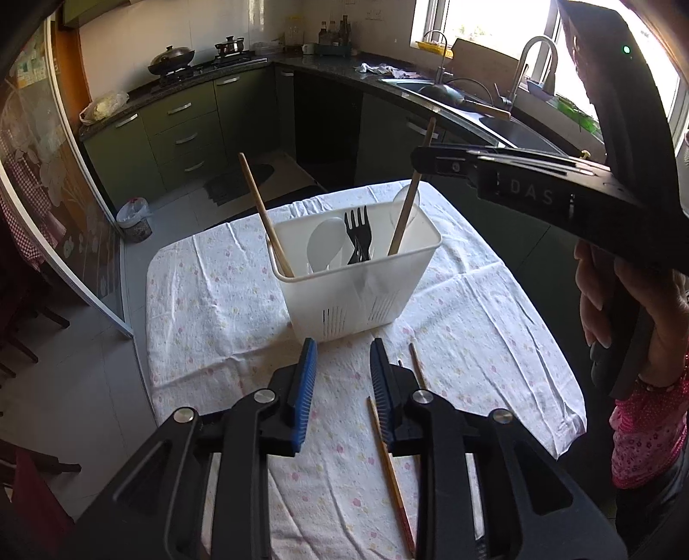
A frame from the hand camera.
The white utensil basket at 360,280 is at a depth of 216 millimeters.
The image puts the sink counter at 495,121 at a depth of 707 millimeters.
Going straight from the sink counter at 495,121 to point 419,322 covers 861 millimeters.
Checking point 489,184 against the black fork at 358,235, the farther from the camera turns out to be the black fork at 358,235.
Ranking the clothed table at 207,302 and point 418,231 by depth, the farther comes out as the clothed table at 207,302.
